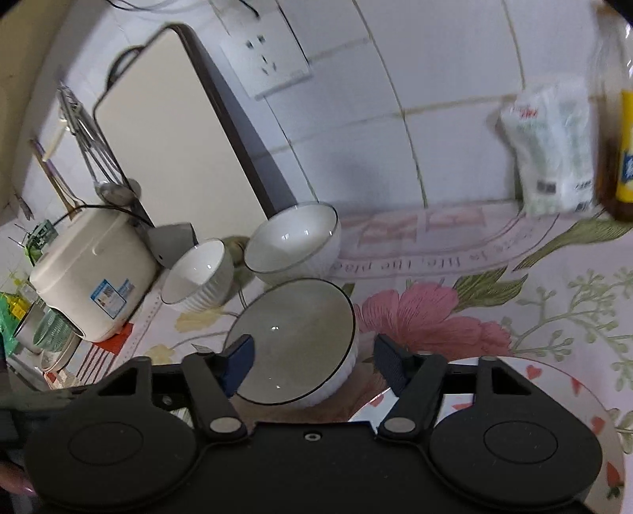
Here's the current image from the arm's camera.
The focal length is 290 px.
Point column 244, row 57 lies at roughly 27.3 centimeters from the camera.
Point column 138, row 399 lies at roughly 6.1 centimeters from the camera.
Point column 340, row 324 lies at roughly 24.0 centimeters from the camera.
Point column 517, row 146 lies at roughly 23.6 centimeters from the camera.
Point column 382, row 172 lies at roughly 35.1 centimeters from the camera.
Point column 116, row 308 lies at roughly 46.3 centimeters from the camera.
